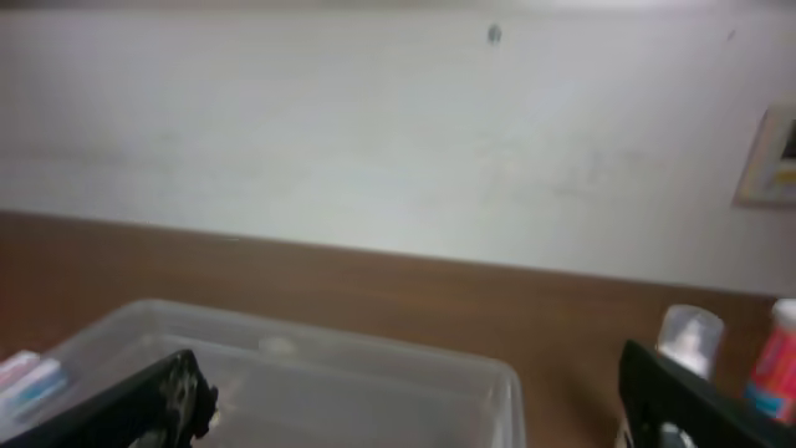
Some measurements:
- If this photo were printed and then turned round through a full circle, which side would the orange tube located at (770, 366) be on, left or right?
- right
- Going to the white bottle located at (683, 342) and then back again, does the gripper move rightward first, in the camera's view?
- yes
